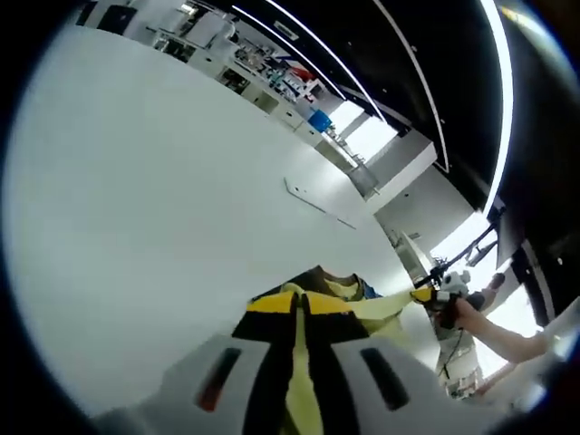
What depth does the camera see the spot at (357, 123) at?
5931 millimeters
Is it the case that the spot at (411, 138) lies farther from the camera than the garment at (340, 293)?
yes
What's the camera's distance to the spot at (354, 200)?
867 millimeters
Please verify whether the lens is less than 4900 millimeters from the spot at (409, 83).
yes
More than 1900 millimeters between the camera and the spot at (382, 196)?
yes
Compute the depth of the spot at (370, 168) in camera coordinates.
4550 millimeters
